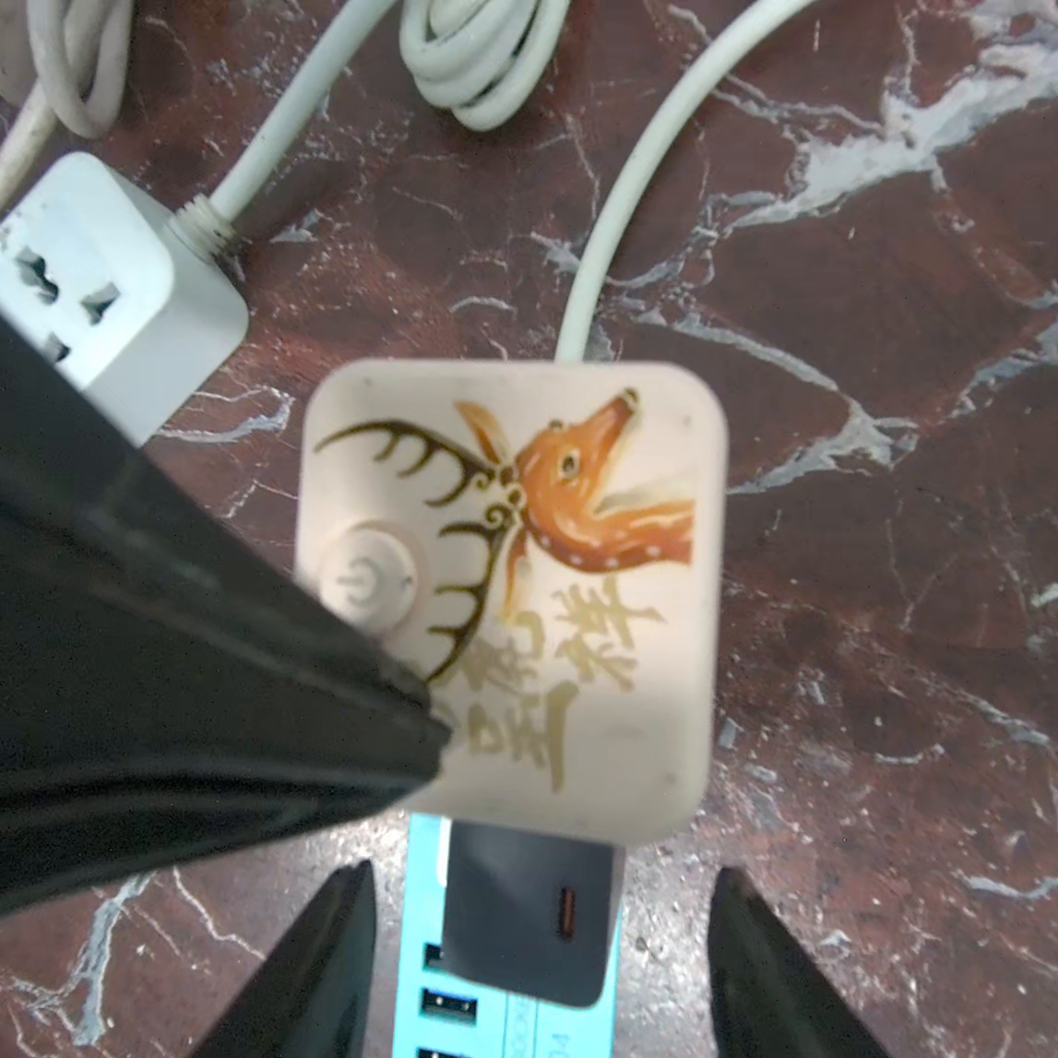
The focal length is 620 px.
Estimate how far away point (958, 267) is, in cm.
15.5
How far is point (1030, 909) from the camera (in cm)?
14.9
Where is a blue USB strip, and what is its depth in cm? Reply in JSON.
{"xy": [493, 1046], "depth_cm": 13.8}
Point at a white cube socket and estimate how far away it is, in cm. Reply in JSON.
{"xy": [112, 286], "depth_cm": 15.9}
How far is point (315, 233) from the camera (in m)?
0.183
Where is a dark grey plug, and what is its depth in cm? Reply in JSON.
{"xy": [528, 919], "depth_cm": 10.2}
